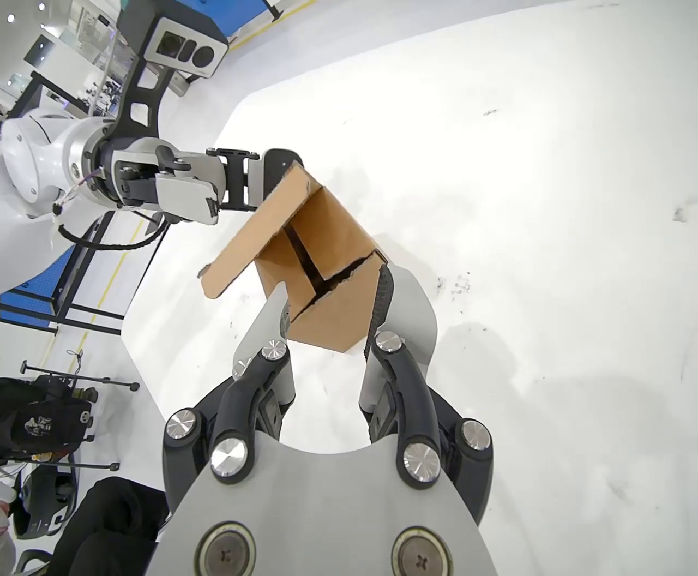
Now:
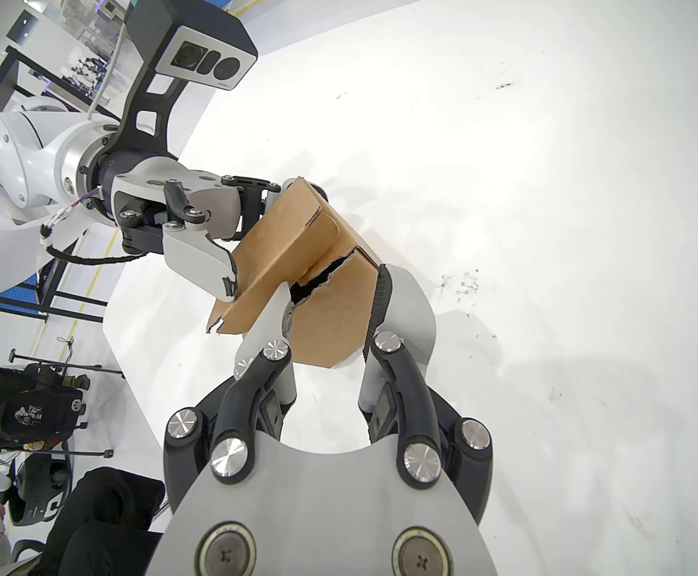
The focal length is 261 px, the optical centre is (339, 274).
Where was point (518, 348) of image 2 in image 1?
[505, 338]
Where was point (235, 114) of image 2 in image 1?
[250, 137]
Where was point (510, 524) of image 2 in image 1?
[503, 495]
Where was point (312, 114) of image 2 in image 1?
[321, 138]
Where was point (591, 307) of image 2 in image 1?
[567, 302]
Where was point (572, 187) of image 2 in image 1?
[549, 199]
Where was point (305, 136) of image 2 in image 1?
[314, 158]
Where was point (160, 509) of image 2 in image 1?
[166, 522]
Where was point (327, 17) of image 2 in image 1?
[332, 42]
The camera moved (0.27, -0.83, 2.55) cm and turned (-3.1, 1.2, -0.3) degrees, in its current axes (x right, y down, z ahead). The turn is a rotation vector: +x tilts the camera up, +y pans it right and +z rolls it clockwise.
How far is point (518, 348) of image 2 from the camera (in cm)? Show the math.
Same point in image 1: (505, 338)
Lens distortion: too large to triangulate
Depth by eye ~ 13.9 cm
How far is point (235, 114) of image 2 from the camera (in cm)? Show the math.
Same point in image 1: (250, 137)
Lens distortion: small
With the camera's turn undone = (250, 137) rotated by (3.1, -1.2, 0.3) degrees = (242, 117)
Shift in x = 242 - 235 = 7 px, too small to triangulate
Depth by eye ~ 44.4 cm
